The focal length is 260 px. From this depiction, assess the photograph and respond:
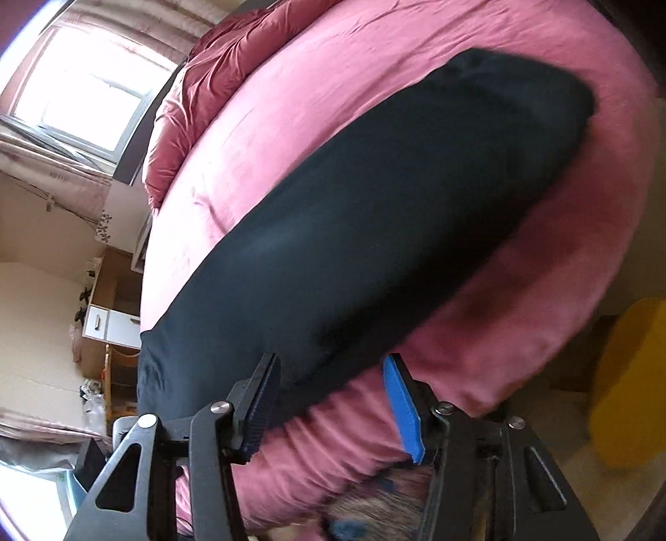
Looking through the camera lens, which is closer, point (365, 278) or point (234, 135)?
point (365, 278)

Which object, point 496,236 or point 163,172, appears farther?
point 163,172

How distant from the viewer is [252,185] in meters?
0.300

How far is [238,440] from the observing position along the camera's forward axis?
64 millimetres

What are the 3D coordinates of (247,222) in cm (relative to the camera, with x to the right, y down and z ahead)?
(-7.4, -6.0, 22.1)

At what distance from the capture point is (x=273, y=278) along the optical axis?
180mm

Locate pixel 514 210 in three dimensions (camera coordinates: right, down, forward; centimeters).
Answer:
(10.0, -4.3, 10.8)

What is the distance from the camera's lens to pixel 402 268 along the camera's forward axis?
0.129m

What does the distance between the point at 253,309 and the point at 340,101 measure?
0.249m

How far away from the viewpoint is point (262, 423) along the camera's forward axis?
83 mm

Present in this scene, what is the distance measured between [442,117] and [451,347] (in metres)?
0.148

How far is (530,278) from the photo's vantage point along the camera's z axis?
0.103 metres

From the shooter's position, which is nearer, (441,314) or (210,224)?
(441,314)

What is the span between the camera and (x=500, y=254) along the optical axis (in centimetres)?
11.4

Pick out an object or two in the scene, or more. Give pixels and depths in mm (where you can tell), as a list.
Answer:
- window (83, 91)
- wooden cabinet (112, 316): 1297 mm

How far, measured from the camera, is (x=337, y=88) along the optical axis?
257mm

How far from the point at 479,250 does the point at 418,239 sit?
0.115 feet
